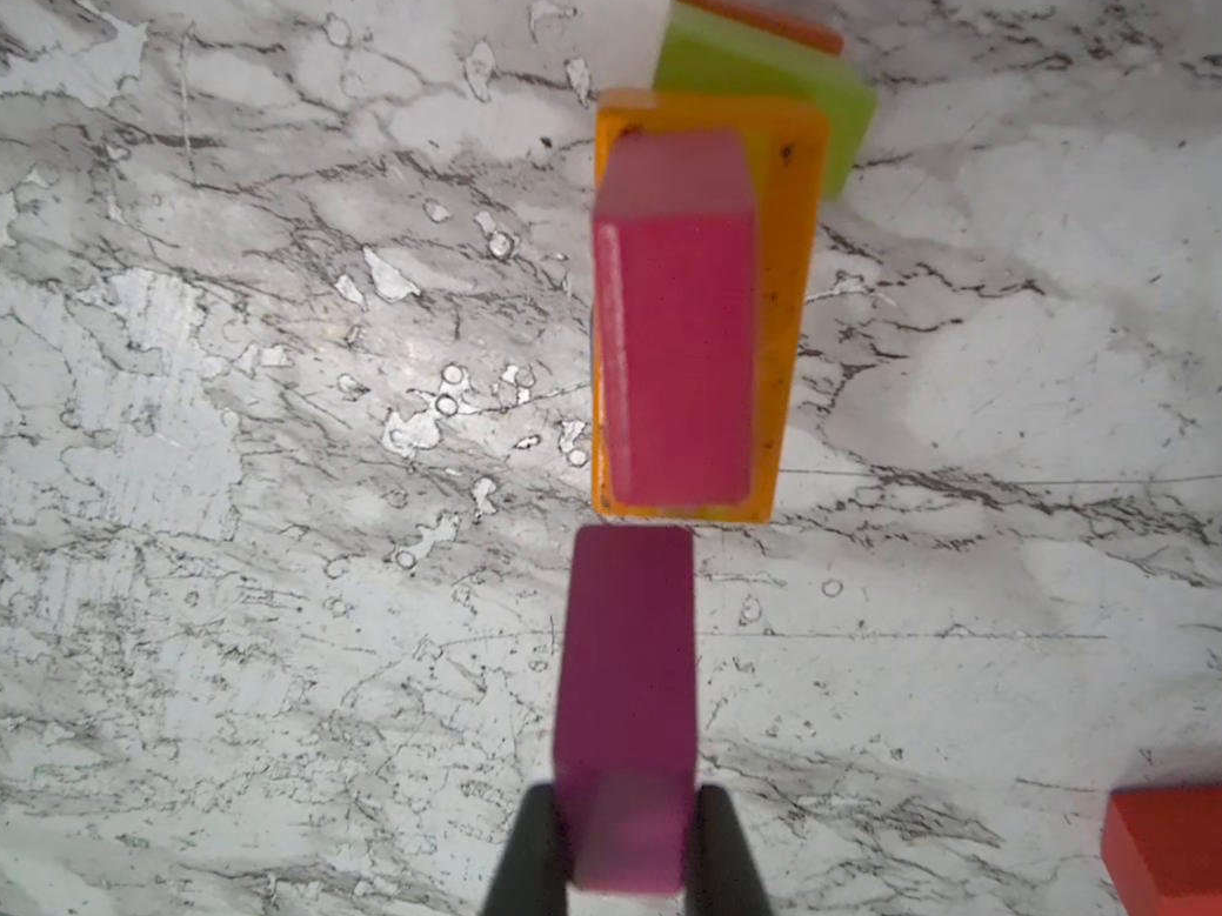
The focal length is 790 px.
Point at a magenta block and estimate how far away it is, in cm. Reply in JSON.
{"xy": [630, 617], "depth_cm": 9.1}
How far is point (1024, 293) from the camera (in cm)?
16.6
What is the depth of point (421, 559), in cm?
20.7
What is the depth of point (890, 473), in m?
0.188
